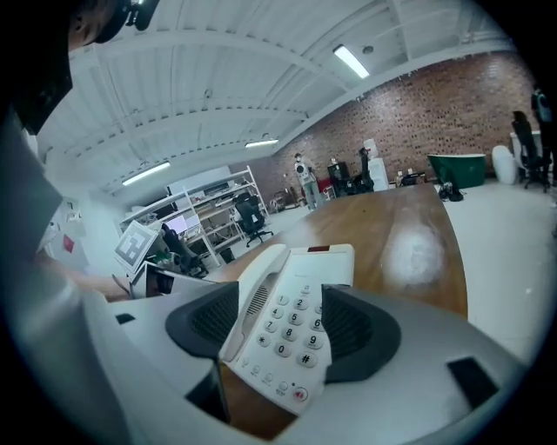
Is the distance from the camera to point 372,284 greater than the distance to point 265,234? Return a boolean.
False
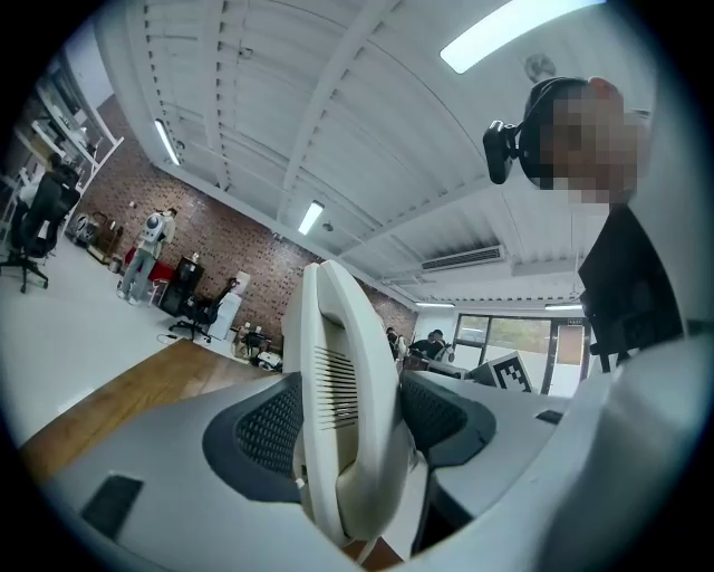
Is the distance from the camera to point 365,126 greater than the distance to point 335,182? Return a boolean.
False
